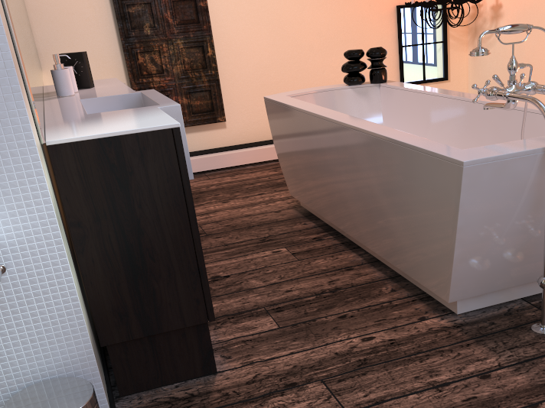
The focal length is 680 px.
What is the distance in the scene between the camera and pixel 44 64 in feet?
15.9

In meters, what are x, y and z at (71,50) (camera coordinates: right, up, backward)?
(-1.39, 1.06, -4.89)

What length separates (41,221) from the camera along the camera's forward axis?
170cm

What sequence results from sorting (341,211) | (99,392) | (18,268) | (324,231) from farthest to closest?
(324,231), (341,211), (99,392), (18,268)

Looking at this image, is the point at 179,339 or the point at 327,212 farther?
the point at 327,212

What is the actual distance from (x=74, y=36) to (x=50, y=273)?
349 centimetres

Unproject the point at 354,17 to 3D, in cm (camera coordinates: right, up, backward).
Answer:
(65, 147, -544)

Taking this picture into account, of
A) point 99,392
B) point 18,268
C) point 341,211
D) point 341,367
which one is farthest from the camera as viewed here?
point 341,211

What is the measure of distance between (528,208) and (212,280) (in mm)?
1454

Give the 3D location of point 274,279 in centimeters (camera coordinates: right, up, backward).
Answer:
(1, -34, -301)

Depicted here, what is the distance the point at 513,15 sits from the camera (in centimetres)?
515

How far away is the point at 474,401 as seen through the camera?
1947mm

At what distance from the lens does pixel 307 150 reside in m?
3.42

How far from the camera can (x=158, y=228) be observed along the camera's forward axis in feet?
6.72

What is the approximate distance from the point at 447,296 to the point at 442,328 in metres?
0.13

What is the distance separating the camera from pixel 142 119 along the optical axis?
6.93 feet

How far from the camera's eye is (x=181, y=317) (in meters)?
2.16

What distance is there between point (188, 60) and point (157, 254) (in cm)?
323

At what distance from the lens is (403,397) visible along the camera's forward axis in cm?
201

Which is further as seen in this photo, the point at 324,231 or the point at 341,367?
the point at 324,231

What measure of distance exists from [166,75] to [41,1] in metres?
0.93

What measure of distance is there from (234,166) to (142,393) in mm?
3219

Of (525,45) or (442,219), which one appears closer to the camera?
(442,219)
